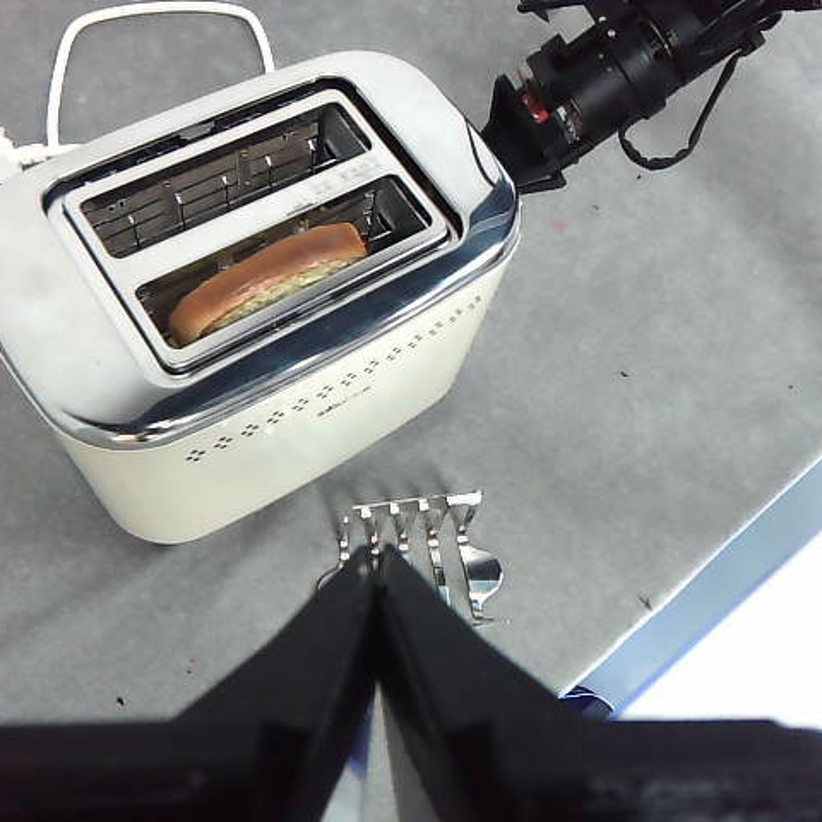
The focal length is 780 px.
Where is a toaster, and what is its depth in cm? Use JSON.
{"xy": [189, 435], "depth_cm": 32.3}
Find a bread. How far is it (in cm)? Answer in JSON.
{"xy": [297, 261], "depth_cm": 34.8}
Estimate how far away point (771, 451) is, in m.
0.55
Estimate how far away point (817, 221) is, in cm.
64.4
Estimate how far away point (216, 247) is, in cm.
35.0
